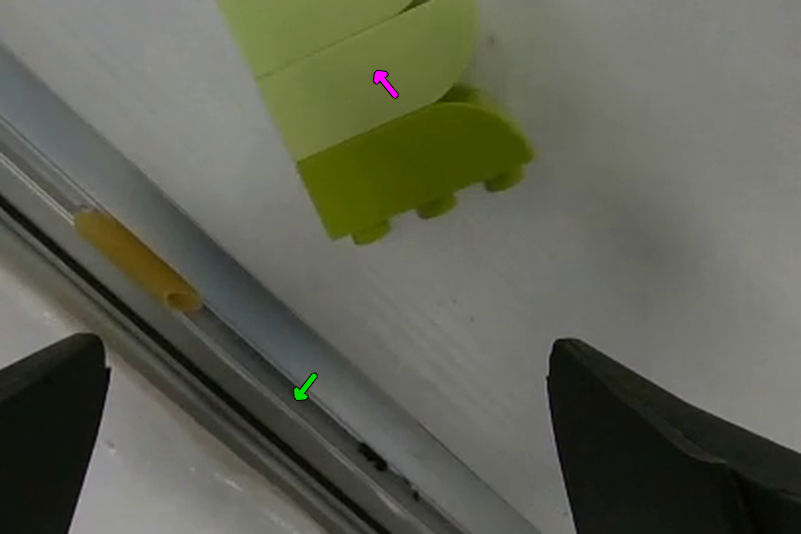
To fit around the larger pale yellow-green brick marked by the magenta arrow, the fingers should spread 2 centimeters.
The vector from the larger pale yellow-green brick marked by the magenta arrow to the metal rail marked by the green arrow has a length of 10 centimeters.
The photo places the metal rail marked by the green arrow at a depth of 22 centimeters.
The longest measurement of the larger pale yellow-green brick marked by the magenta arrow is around 4 centimeters.
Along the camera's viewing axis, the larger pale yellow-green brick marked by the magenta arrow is 16 centimeters out.
